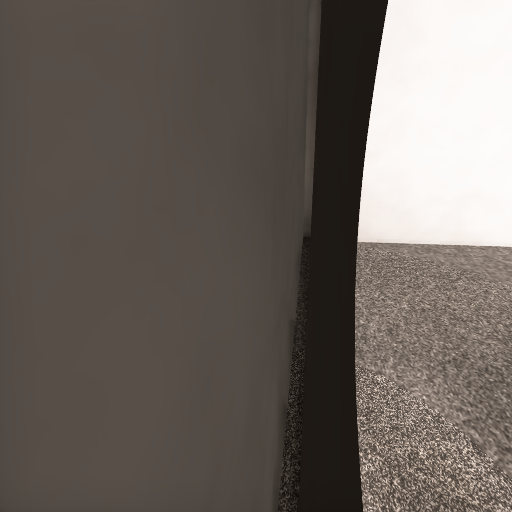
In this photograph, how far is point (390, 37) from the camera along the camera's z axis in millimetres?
2106

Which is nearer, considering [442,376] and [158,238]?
[158,238]

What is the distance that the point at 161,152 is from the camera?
0.528ft

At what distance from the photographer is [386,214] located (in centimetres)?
295.1

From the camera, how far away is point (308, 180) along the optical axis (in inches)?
118.43

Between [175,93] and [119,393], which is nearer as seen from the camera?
[119,393]

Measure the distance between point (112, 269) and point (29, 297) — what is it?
3.9 cm

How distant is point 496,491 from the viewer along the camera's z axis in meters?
1.23

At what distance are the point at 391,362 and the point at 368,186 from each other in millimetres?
1875

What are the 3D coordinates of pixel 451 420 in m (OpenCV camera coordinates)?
(1.179, 0.992, 1.498)

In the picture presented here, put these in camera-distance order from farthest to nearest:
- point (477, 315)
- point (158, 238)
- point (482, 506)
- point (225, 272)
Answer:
point (477, 315) > point (482, 506) > point (225, 272) > point (158, 238)

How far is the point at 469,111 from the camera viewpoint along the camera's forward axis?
2.27 meters

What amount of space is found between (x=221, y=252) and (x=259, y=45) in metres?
0.37

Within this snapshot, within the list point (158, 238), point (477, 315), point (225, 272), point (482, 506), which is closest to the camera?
point (158, 238)

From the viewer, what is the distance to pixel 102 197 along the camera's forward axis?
11.7 centimetres

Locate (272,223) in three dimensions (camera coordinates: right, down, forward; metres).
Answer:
(0.043, -0.084, 0.640)

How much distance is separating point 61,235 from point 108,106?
66mm

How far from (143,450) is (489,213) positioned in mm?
3720

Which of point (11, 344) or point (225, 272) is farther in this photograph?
point (225, 272)

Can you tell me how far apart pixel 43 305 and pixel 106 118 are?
87mm

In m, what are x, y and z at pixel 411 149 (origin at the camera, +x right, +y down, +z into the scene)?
(1.584, -1.085, 2.531)

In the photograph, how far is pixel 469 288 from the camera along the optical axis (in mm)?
2382

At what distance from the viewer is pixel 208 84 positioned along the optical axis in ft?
0.74
